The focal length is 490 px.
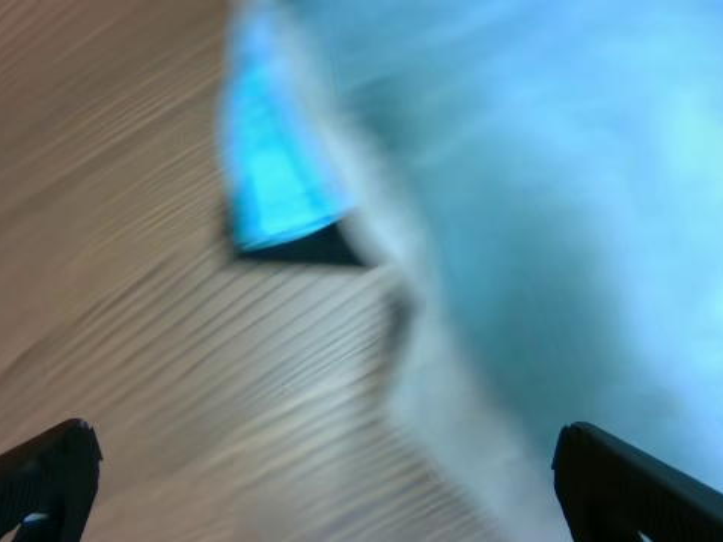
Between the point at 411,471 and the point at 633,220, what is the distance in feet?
0.576

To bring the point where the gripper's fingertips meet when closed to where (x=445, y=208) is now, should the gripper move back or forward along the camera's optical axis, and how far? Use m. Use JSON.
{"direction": "forward", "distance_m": 0.124}

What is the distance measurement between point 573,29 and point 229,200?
0.679ft

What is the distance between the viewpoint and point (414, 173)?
0.222m

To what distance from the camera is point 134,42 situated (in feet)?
1.067

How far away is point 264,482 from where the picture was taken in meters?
0.292

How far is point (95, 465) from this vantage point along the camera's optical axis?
9.1cm

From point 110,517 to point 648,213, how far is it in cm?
34.9

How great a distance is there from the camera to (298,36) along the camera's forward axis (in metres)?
0.249

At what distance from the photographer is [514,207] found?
0.711ft

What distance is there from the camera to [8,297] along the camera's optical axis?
322 millimetres

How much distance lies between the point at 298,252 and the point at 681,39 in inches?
8.29

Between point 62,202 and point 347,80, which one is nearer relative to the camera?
point 347,80

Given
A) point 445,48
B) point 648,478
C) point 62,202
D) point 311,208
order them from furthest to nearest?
1. point 62,202
2. point 311,208
3. point 445,48
4. point 648,478

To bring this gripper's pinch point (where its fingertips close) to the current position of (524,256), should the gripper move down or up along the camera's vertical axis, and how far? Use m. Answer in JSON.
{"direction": "up", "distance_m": 0.041}

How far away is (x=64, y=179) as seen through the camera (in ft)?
1.061

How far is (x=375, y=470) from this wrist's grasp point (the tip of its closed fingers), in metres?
0.208

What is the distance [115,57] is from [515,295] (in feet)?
1.004

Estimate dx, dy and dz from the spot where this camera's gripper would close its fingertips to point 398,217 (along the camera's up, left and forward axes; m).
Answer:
(0.060, -0.024, 0.140)

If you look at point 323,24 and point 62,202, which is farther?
point 62,202

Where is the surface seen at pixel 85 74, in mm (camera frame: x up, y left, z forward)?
(139, 195, 328)

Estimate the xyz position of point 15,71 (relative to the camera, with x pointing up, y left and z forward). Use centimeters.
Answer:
(14.6, 25.2, 33.5)

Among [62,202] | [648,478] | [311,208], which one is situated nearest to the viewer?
[648,478]

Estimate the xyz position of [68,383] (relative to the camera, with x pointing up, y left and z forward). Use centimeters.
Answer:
(-7.5, 19.6, 31.2)

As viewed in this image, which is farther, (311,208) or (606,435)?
(311,208)

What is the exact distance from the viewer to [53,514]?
7.8 centimetres

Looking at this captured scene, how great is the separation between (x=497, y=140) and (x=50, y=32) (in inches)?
12.94
